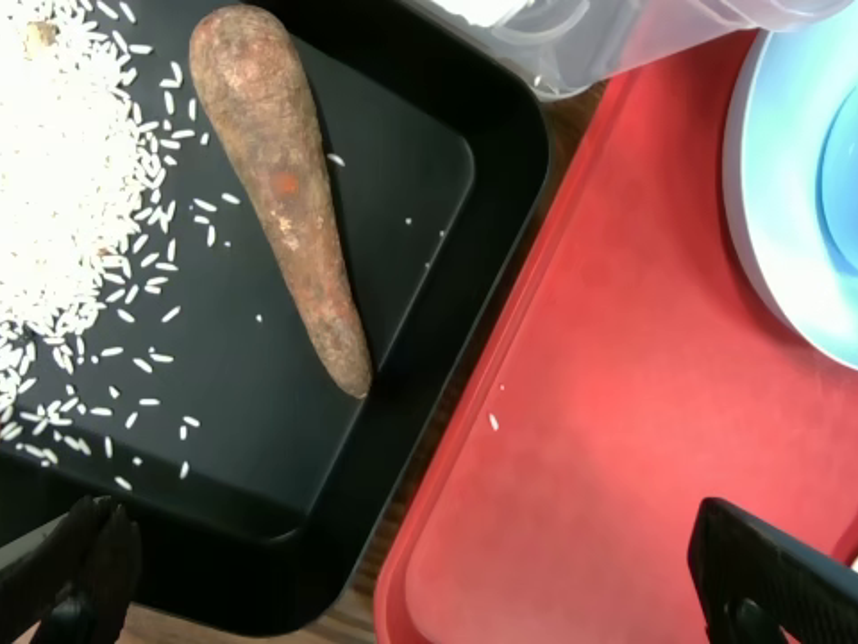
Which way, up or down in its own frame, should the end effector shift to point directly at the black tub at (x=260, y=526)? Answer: Go down.
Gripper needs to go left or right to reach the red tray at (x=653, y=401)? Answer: Hmm, right.
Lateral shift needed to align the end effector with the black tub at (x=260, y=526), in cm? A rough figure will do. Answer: 5 cm left, roughly.
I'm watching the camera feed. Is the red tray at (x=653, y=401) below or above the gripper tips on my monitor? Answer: In the 2D image, the red tray at (x=653, y=401) is above the gripper tips.
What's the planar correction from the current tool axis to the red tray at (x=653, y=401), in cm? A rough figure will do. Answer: The gripper should go 10 cm right and 6 cm down.
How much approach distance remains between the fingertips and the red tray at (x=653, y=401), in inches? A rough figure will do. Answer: Approximately 5 in.
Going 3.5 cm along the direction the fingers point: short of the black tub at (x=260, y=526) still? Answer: yes
